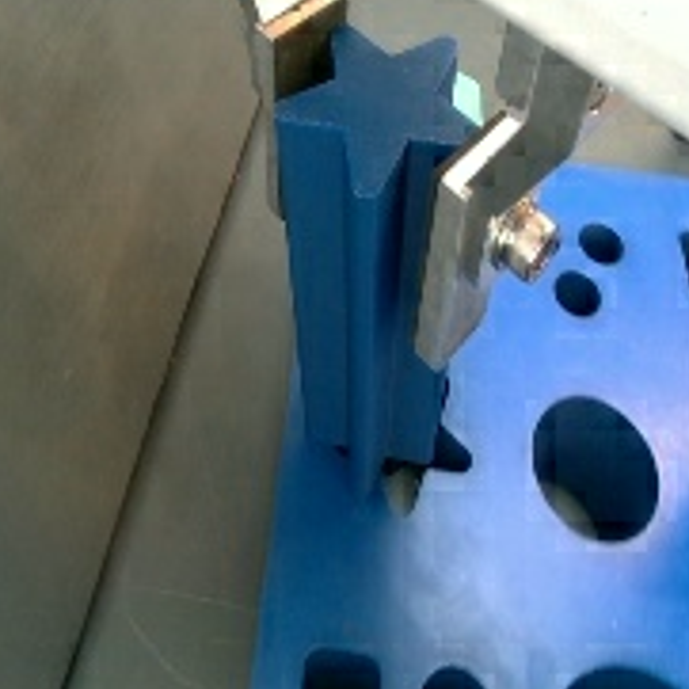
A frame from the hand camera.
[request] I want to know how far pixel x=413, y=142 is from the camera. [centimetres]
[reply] 12.4
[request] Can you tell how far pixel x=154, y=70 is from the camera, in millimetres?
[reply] 295
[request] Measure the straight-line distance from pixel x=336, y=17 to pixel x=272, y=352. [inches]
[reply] 6.2
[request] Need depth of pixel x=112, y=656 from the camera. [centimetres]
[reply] 21.6
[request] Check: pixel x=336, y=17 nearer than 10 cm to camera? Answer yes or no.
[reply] No
